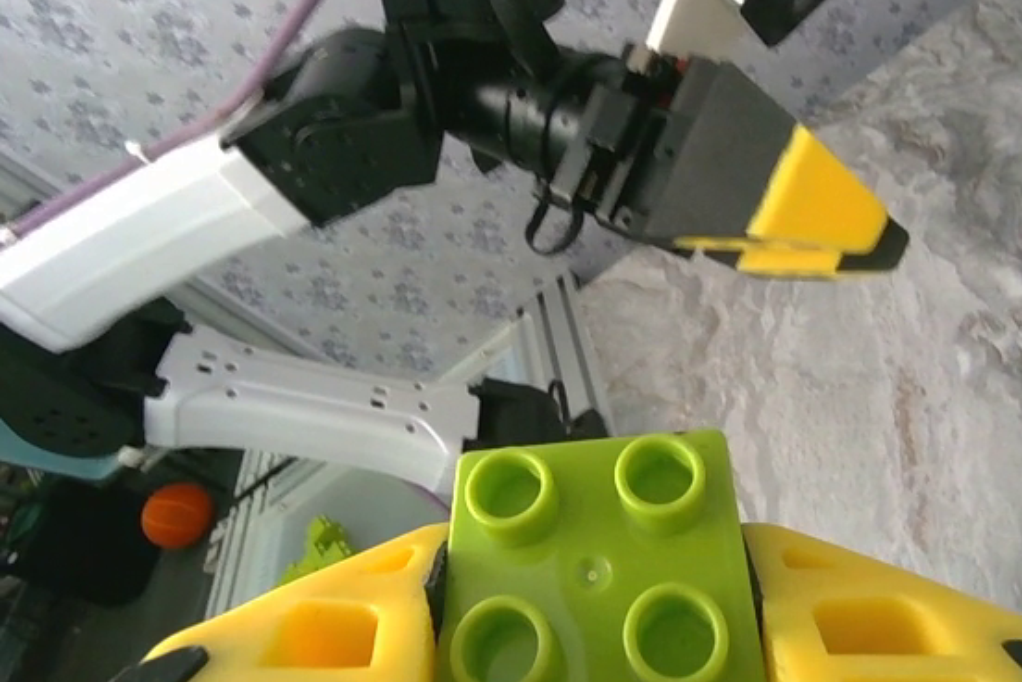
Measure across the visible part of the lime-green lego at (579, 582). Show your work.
Actual span ≈ 3.1 cm
Edge pixels: (447, 582), (748, 582)
Span in pixels = 748 − 447 = 301 px
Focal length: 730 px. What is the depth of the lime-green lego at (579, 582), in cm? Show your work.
Distance = focal length × actual span ÷ span in pixels = 730 × 3.1 ÷ 301 = 7.5 cm
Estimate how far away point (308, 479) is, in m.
0.900
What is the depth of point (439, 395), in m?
0.488
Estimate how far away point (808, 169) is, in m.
0.208
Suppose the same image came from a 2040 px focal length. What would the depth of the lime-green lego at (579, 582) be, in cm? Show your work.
Distance = focal length × actual span ÷ span in pixels = 2040 × 3.1 ÷ 301 = 21.0 cm
